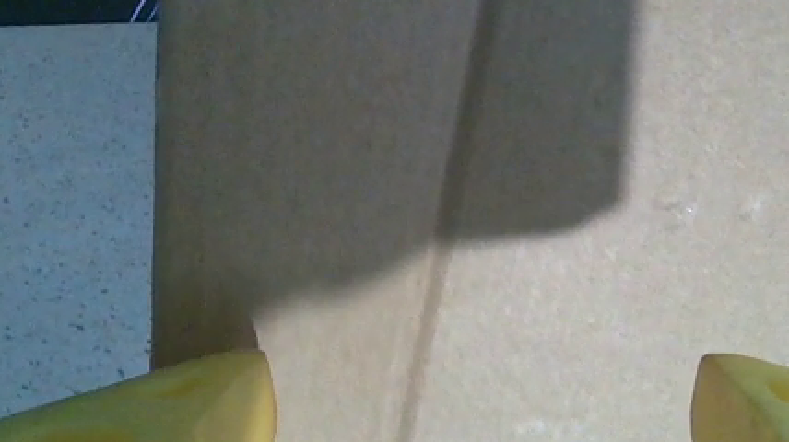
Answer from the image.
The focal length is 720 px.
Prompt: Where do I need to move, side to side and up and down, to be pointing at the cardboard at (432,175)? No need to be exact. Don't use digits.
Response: left: one centimetre, up: two centimetres

